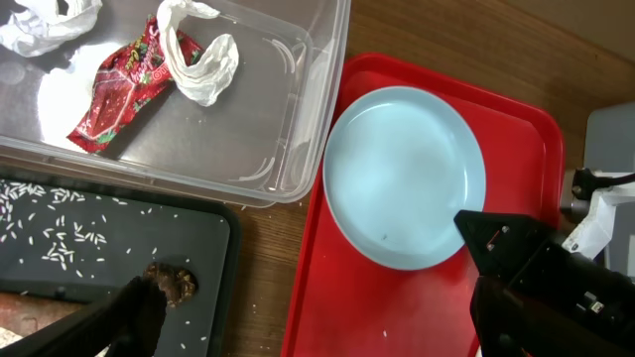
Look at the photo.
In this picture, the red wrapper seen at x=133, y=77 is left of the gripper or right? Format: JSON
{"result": "left"}
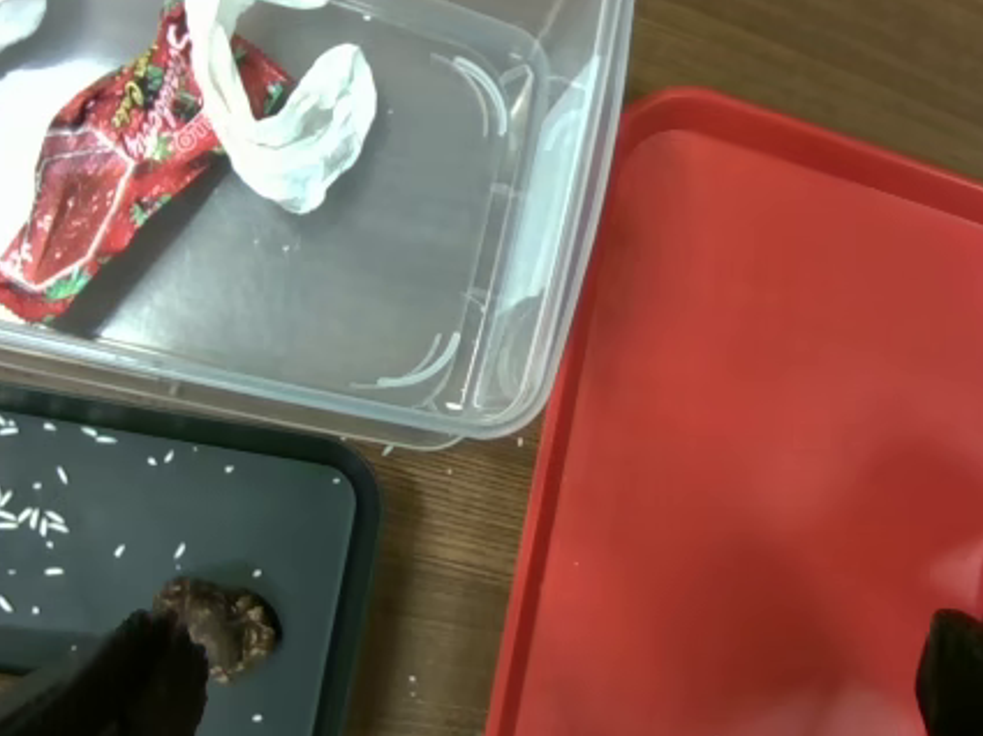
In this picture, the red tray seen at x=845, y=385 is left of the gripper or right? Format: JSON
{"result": "right"}
